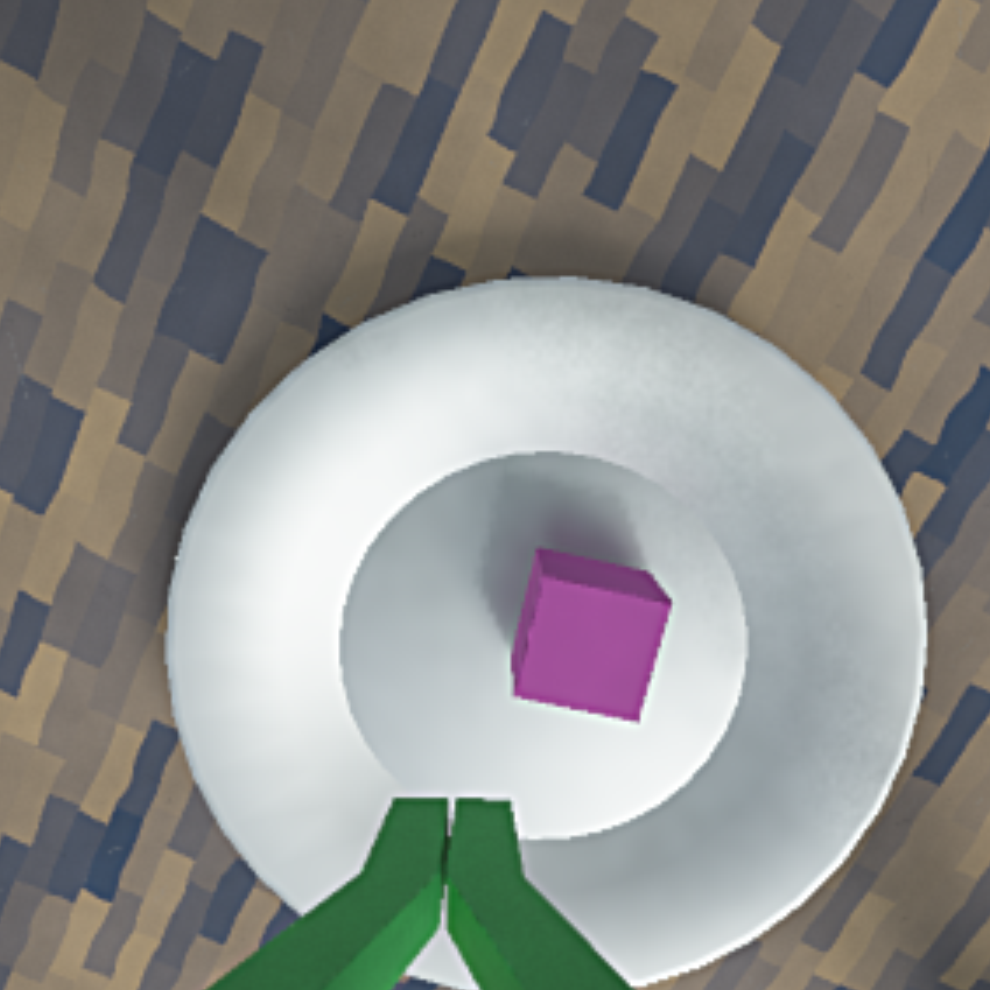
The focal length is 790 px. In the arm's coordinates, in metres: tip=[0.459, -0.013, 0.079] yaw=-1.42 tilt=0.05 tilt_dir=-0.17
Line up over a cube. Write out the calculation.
Cube: at (589, 634)
Going straight down, the gripper lands at: (478, 601)
Gap right in the image ≈ 0.036 m
Gap up in the image ≈ 0.001 m
Image right, in the arm's axes = (cos(yaw), sin(yaw)) = (cos(-1.42), sin(-1.42)) = (0.150, -0.989)
Image up, in the arm's axes = (-sin(yaw), cos(yaw)) = (0.989, 0.150)
Move = gap right * image right + gap up * image up = 0.036 * (0.150, -0.989) + 0.001 * (0.989, 0.150) = (0.006, -0.035) m
Target = tip + move = (0.459, -0.013) + (0.006, -0.035) = (0.465, -0.048) m
Length of the move = sqrt(0.006^2 + (-0.035)^2) = 0.036 m
Lined up before moving (within 0.02 m)? 0.036 >= 0.02, so no
